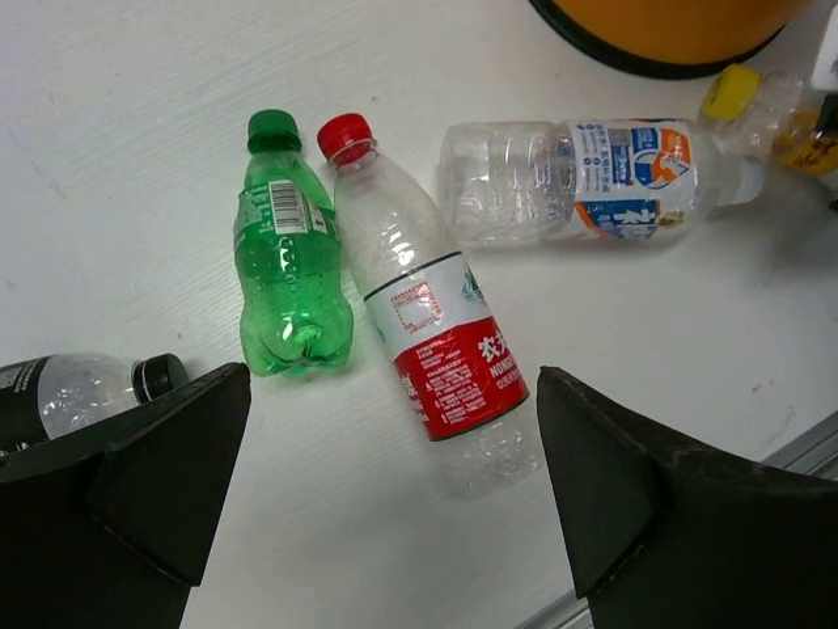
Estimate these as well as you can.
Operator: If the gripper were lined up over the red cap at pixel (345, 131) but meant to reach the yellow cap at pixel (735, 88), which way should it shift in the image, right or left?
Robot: Right.
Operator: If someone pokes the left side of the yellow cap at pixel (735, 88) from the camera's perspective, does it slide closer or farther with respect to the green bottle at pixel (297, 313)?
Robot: Farther.
